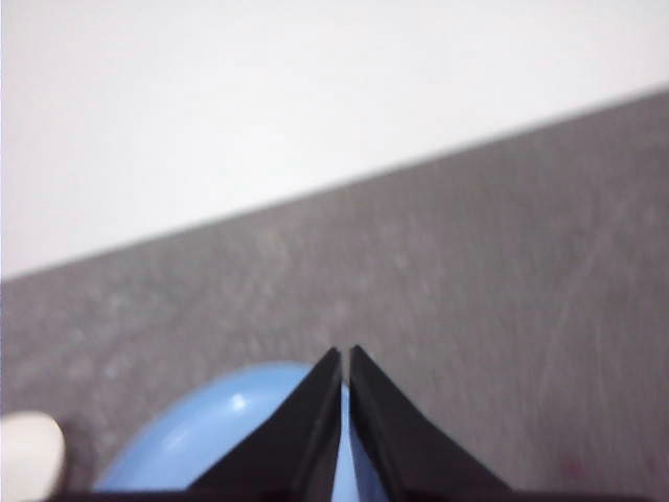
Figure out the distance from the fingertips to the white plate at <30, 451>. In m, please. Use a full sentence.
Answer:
The white plate at <30, 451> is located 0.413 metres from the end effector's fingertips.
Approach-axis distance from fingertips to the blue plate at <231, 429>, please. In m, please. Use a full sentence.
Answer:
Depth-wise, along the approach, the blue plate at <231, 429> lies in front of the fingers by 0.178 metres.
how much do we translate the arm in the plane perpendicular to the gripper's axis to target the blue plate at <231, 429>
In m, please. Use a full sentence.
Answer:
For a straight-on approach to the blue plate at <231, 429>, shift the end effector 0.084 metres left and 0.182 metres down.
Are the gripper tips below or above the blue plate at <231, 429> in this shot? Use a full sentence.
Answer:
The gripper tips appear above the blue plate at <231, 429> in the shot.
